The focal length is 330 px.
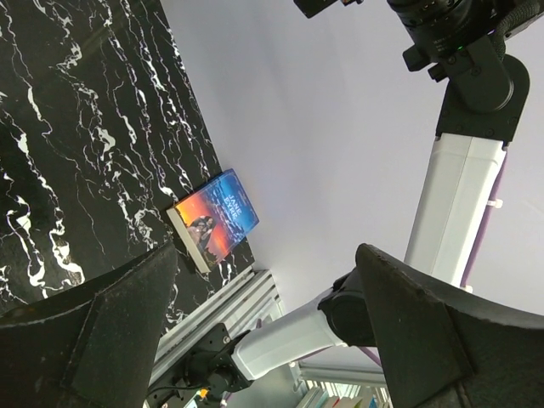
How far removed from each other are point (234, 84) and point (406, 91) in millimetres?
363

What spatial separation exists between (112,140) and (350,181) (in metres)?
0.456

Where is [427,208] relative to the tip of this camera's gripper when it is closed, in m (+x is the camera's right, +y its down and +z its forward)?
(0.148, -0.018, 0.164)

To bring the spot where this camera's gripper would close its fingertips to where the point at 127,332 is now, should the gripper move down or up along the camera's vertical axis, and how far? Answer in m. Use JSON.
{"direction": "down", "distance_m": 0.017}

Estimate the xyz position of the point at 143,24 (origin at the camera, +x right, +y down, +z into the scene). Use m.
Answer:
(-0.268, -0.377, 0.676)

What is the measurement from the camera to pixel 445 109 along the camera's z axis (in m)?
0.282

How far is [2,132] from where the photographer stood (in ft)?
1.424

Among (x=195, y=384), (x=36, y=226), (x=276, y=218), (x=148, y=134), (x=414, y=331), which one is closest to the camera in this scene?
(x=414, y=331)

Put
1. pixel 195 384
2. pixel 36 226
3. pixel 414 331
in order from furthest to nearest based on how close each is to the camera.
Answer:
pixel 195 384 → pixel 36 226 → pixel 414 331

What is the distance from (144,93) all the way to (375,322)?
647mm

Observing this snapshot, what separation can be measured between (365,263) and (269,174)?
25.18 inches

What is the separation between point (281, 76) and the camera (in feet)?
2.238

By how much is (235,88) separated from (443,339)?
734 mm

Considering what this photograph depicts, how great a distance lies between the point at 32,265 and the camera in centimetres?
43.1

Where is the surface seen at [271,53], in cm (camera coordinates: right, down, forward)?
(-0.4, -31.5, 67.7)

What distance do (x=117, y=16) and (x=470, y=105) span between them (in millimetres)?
648

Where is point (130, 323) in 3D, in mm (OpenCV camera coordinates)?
(-42, 35, 98)

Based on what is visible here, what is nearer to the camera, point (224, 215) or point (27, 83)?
point (27, 83)

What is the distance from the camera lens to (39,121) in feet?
1.555

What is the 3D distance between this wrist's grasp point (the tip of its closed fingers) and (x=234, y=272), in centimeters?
61.9

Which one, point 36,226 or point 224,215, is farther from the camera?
point 224,215

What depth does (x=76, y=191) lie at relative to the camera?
498 millimetres

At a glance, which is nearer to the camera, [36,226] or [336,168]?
[36,226]

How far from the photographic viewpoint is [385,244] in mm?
696

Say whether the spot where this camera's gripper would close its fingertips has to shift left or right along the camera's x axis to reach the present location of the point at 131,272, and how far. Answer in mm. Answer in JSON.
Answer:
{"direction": "left", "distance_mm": 43}

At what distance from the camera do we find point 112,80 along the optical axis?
23.19 inches

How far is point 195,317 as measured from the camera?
64.2cm
